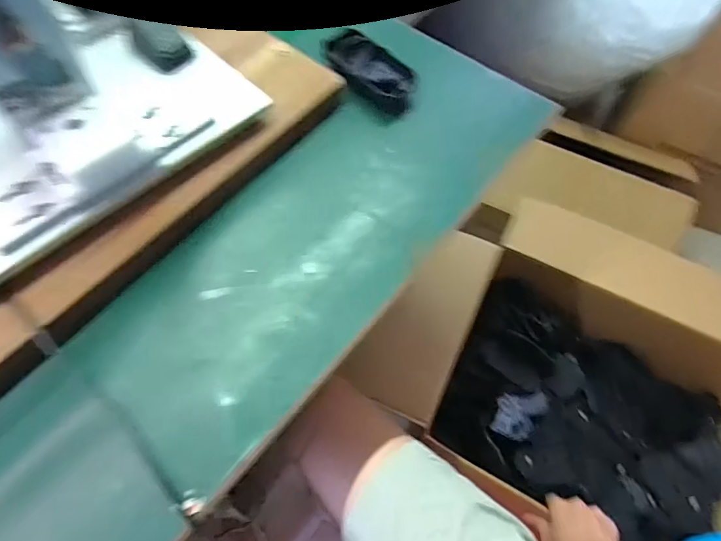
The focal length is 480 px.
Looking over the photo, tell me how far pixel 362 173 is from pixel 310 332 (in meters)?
0.180

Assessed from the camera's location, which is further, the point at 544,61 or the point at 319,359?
the point at 544,61

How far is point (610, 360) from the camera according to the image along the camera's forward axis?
885 mm

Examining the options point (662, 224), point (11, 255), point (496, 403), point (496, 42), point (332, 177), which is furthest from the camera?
point (496, 42)

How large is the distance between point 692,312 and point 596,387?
0.201 meters

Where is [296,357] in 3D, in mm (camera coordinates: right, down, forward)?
(-53, 73, 402)

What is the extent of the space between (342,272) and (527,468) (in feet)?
1.703

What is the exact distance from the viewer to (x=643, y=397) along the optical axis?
0.864 meters

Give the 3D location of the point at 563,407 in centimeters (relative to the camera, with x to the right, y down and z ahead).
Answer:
(35.1, 23.6, 83.5)

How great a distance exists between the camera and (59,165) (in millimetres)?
380

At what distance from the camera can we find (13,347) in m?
0.364

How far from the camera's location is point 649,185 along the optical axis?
1065 mm

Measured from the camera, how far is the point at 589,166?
1.108 meters

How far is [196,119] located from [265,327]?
19.7cm

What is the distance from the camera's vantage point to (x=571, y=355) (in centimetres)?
86.0

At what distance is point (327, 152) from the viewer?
19.58 inches

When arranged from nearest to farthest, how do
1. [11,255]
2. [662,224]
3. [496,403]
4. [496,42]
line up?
[11,255]
[496,403]
[662,224]
[496,42]

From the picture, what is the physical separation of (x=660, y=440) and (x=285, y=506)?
2.407 ft

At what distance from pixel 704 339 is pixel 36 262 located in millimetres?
914

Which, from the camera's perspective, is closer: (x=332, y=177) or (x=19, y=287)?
(x=19, y=287)

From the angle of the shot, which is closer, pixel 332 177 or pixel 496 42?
pixel 332 177

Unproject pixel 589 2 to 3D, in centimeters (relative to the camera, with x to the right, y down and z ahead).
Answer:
(47.6, -55.7, 100.5)

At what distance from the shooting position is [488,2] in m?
1.168
